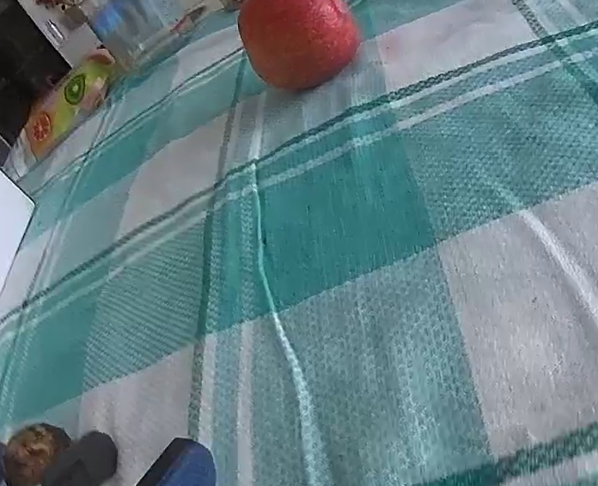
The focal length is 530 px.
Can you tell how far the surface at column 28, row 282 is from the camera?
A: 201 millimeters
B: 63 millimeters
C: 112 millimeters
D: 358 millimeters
D
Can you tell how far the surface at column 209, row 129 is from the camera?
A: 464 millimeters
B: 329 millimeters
B
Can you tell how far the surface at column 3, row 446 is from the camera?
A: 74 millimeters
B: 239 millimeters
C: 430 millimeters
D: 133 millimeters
B
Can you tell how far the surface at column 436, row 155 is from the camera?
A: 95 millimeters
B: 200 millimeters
B
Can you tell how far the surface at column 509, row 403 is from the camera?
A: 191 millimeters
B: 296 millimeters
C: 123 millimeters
C
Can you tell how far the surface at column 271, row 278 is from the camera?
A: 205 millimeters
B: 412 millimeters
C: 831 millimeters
A
